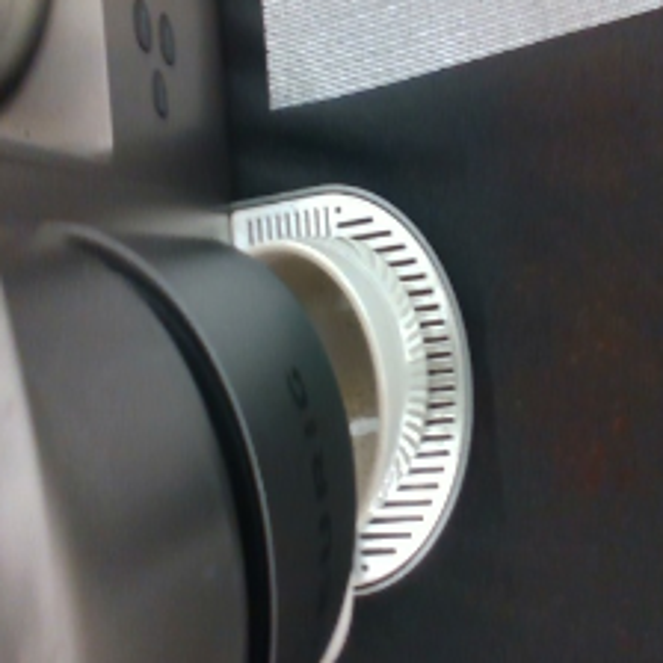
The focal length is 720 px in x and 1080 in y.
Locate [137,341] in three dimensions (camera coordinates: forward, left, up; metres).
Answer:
(0.140, 0.039, -0.001)

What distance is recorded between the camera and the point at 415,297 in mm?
380

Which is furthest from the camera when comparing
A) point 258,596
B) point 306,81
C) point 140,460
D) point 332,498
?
point 306,81

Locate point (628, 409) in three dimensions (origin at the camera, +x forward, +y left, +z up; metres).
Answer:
(0.380, -0.148, -0.027)

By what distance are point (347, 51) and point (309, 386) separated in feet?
0.832

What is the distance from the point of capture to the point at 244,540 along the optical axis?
0.152m

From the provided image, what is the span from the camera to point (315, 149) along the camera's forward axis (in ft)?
1.375

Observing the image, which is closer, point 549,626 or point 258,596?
point 258,596

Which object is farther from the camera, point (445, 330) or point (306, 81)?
point (306, 81)

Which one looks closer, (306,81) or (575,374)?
(575,374)

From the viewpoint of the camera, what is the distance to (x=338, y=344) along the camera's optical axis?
39.6cm

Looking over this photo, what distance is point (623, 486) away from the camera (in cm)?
38.2

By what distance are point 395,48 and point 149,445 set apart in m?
0.308

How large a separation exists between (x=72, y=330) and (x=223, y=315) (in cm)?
4.2

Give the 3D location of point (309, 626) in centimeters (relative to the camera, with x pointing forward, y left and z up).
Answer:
(17.4, 0.8, -4.7)

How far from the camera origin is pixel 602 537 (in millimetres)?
385

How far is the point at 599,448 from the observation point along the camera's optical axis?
38.4 centimetres

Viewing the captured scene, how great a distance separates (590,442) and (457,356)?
0.255ft

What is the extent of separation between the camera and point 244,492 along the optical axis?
15.2 centimetres

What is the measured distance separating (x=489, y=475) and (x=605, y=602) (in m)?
0.072

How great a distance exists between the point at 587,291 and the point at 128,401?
304 millimetres

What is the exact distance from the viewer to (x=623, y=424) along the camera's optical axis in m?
0.381

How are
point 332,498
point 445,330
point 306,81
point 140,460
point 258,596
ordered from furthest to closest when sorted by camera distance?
point 306,81 > point 445,330 > point 332,498 > point 258,596 > point 140,460
